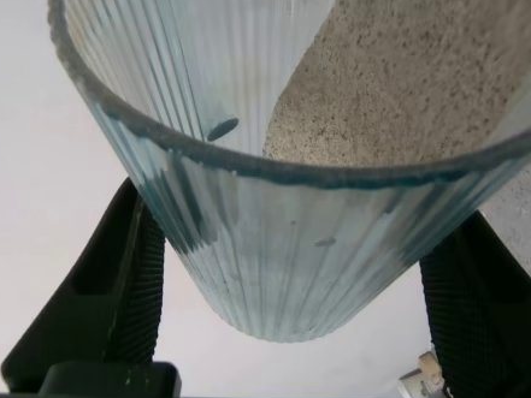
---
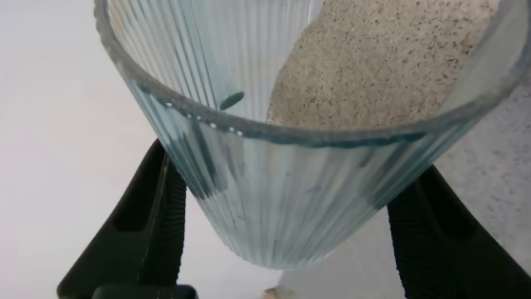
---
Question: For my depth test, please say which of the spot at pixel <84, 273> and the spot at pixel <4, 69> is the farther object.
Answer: the spot at pixel <4, 69>

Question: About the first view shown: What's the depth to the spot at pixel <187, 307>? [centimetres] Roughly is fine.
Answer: 53 cm

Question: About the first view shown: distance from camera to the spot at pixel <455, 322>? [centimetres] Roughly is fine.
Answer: 9 cm

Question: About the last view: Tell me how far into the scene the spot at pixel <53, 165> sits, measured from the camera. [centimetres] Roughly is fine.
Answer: 45 cm

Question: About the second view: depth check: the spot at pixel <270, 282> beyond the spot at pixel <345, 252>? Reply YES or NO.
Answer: YES

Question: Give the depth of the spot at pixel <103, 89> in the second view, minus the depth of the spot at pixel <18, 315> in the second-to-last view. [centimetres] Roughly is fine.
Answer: -9 cm

